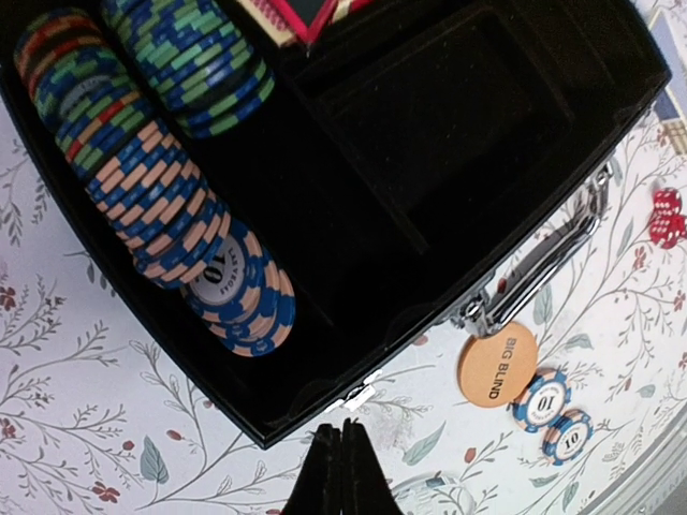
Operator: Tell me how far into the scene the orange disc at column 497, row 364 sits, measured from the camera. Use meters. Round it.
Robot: 0.17 meters
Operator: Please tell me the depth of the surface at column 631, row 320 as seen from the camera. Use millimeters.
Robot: 188 millimeters
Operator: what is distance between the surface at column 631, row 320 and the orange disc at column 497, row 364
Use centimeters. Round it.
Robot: 11 centimeters
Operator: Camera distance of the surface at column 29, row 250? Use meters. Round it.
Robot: 0.14 meters
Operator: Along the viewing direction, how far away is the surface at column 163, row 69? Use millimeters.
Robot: 104 millimeters
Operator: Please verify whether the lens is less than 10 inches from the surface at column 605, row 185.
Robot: yes
